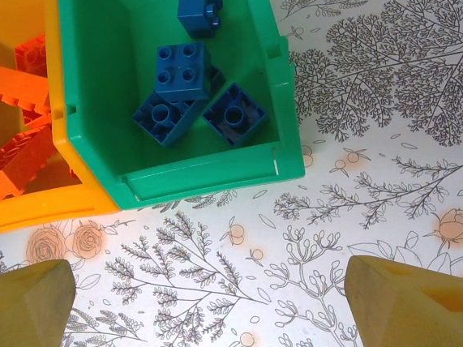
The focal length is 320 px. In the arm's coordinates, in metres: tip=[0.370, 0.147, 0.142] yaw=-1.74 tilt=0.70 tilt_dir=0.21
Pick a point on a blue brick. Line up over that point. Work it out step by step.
Blue brick: pixel (200, 2)
Where the gripper would land: (265, 241)
Error right in the picture ≈ -0.029 m
Error up in the picture ≈ 0.158 m
Picture right, in the arm's axes = (cos(yaw), sin(yaw)) = (cos(-1.74), sin(-1.74)) = (-0.168, -0.986)
Picture up, in the arm's axes = (-sin(yaw), cos(yaw)) = (0.986, -0.168)
Move = error right × picture right + error up × picture up = -0.029 × (-0.168, -0.986) + 0.158 × (0.986, -0.168) = (0.161, 0.002) m
Goal = tip + move = (0.370, 0.147) + (0.161, 0.002) = (0.531, 0.149) m
Distance to move = √(0.161² + 0.002²) = 0.161 m
Already lined up (within 0.02 m)? 0.161 ≥ 0.02, so no
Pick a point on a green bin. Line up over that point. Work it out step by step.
Green bin: pixel (117, 2)
Where the gripper would land: (265, 241)
Error right in the picture ≈ -0.100 m
Error up in the picture ≈ 0.184 m
Picture right, in the arm's axes = (cos(yaw), sin(yaw)) = (cos(-1.74), sin(-1.74)) = (-0.168, -0.986)
Picture up, in the arm's axes = (-sin(yaw), cos(yaw)) = (0.986, -0.168)
Move = error right × picture right + error up × picture up = -0.100 × (-0.168, -0.986) + 0.184 × (0.986, -0.168) = (0.198, 0.068) m
Goal = tip + move = (0.370, 0.147) + (0.198, 0.068) = (0.568, 0.215) m
Distance to move = √(0.198² + 0.068²) = 0.209 m
Already lined up (within 0.02 m)? 0.209 ≥ 0.02, so no
